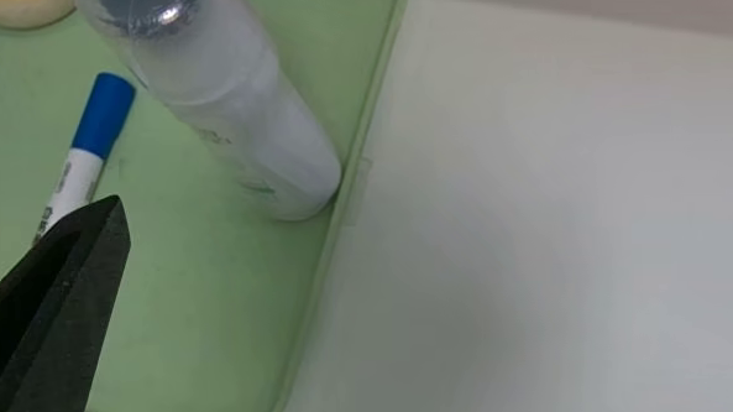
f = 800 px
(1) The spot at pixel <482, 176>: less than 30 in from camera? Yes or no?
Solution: yes
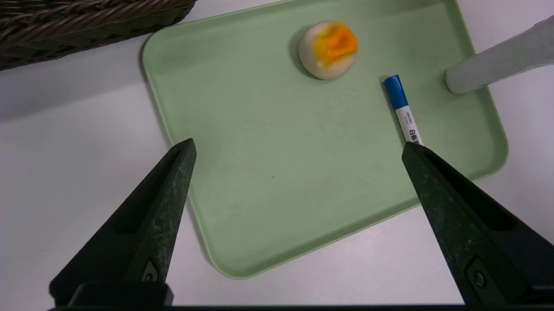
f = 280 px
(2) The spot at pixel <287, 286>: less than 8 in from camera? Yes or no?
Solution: no
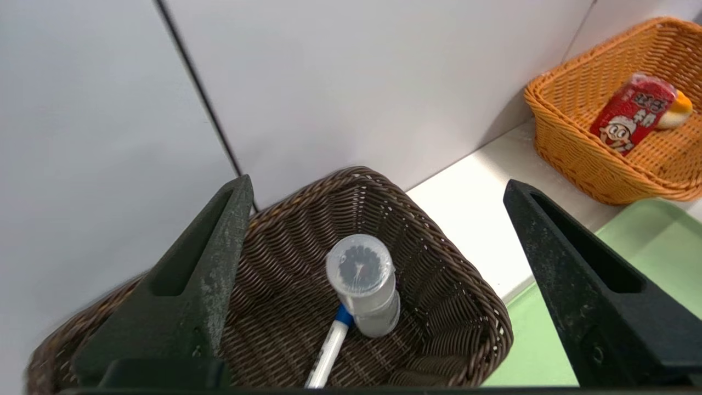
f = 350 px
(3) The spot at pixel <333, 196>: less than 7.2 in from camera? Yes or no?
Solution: no
